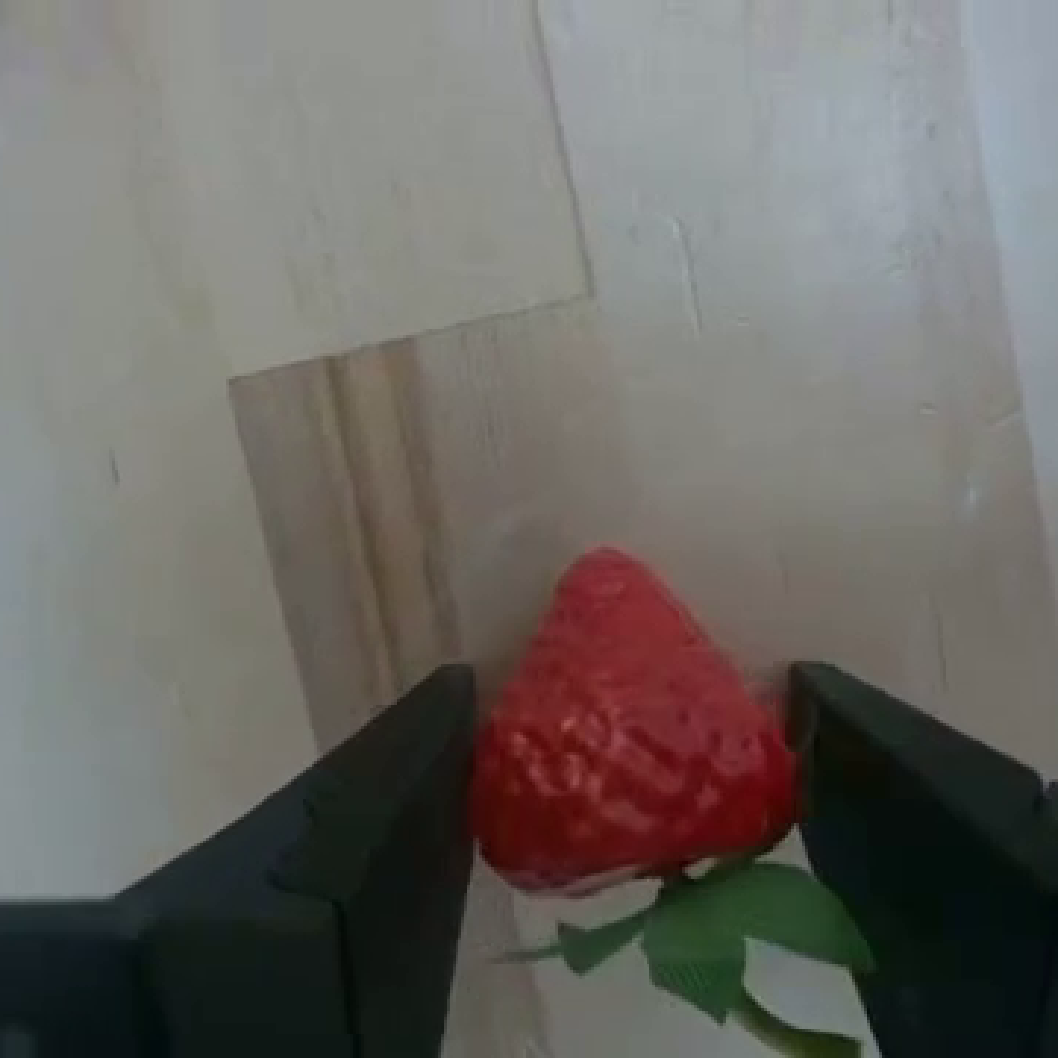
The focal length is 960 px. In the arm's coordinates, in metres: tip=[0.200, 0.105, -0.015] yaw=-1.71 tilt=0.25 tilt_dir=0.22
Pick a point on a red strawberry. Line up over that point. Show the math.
Red strawberry: at (627, 724)
Going straight down, the gripper lands at: (634, 697)
Error right in the image ≈ -0.001 m
Error up in the image ≈ 0.003 m
Image right, in the arm's axes = (cos(yaw), sin(yaw)) = (cos(-1.71), sin(-1.71)) = (-0.139, -0.990)
Image up, in the arm's axes = (-sin(yaw), cos(yaw)) = (0.990, -0.139)
Move = error right × image right + error up × image up = -0.001 × (-0.139, -0.990) + 0.003 × (0.990, -0.139) = (0.003, 0.001) m
Goal = tip + move = (0.200, 0.105) + (0.003, 0.001) = (0.203, 0.106) m
Distance to move = √(0.003² + 0.001²) = 0.003 m
Lined up before moving (within 0.02 m)? 0.003 < 0.02, so yes
